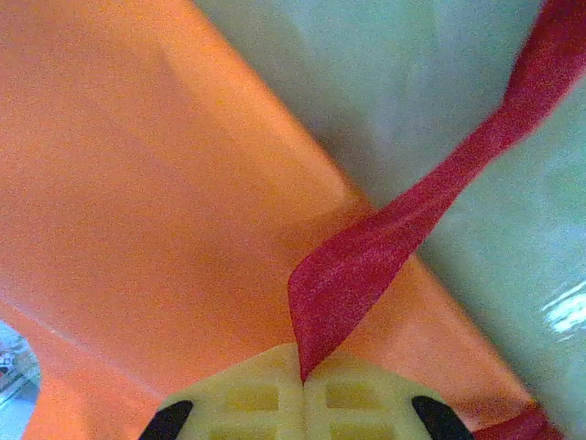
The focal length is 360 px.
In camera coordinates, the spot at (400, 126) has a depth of 8cm.
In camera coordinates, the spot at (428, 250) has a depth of 9cm.
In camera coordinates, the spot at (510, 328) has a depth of 9cm.
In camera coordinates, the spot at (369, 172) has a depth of 9cm.
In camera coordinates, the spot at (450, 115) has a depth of 7cm.
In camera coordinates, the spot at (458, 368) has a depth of 10cm.
